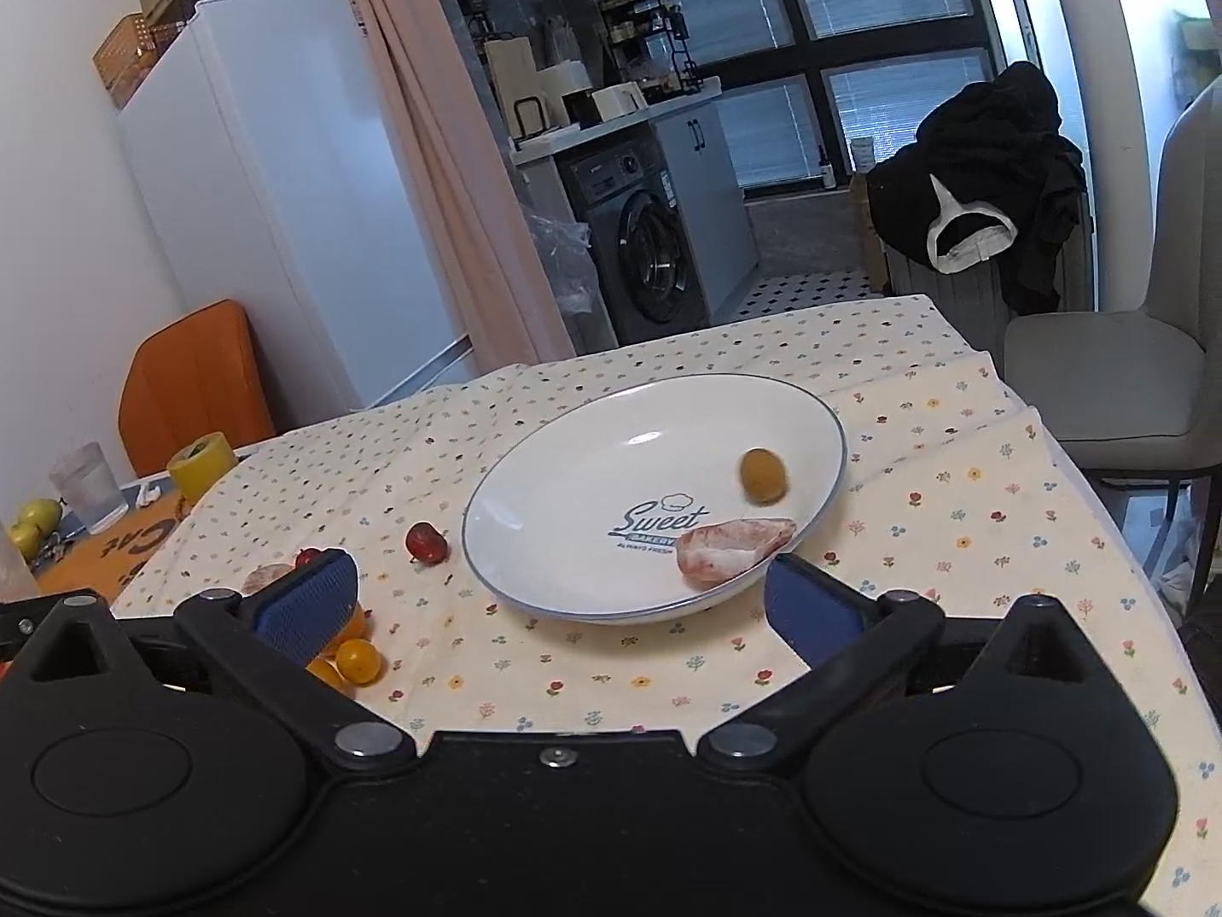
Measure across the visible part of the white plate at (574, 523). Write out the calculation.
Physical size ≈ 19.9 cm
Edges: (466, 555), (846, 448)
Size in pixels = √((846 - 466)² + (555 - 448)²) = 395 px
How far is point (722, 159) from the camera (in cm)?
251.8
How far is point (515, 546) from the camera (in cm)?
34.9
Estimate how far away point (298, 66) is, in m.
1.04
